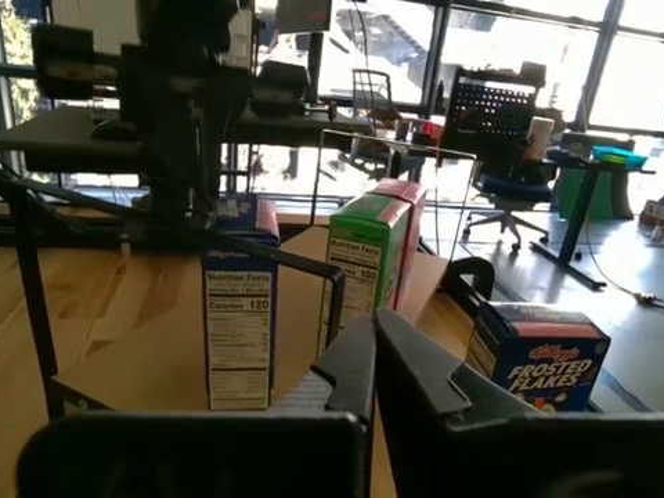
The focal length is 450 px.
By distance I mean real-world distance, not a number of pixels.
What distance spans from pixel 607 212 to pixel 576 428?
4.43 m

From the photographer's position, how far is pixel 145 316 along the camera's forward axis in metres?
0.47

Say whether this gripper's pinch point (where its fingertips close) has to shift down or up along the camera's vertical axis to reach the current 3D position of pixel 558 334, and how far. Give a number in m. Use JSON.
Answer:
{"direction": "down", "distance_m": 0.033}

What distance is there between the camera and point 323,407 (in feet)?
0.20

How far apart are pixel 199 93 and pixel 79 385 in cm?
21.2

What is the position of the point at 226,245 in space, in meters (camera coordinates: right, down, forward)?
(-0.047, -0.002, 0.200)

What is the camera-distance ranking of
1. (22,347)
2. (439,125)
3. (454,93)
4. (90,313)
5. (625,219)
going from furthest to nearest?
(625,219) > (439,125) > (454,93) > (90,313) > (22,347)

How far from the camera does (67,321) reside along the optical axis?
0.44 metres

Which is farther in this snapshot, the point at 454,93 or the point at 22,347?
the point at 454,93

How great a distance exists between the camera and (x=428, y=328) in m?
0.50

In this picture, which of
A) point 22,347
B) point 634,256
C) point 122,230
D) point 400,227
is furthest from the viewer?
point 634,256

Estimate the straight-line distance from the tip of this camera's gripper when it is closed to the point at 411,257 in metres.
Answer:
0.31

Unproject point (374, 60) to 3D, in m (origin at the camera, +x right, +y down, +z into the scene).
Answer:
(0.319, -1.426, 3.383)

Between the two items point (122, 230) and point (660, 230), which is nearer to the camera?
point (122, 230)

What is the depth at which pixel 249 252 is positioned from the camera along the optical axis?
0.20 meters

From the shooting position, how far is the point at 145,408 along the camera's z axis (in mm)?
284

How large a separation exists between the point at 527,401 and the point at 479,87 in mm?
2205

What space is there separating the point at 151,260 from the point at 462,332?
0.40 meters

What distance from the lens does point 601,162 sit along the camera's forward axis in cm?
257.3

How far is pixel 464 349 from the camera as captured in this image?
472 mm

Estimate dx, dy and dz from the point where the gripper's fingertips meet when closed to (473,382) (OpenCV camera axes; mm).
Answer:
(10, 2, -42)

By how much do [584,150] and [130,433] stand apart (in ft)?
10.20

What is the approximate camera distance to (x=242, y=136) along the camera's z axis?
0.96 m

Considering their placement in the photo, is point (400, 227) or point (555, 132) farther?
point (555, 132)

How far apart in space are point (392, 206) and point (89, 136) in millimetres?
866

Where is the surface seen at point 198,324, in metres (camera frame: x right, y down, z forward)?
(-0.113, 0.064, 0.380)

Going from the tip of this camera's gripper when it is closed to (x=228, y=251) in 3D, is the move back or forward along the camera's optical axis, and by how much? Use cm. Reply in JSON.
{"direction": "forward", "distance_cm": 9.2}
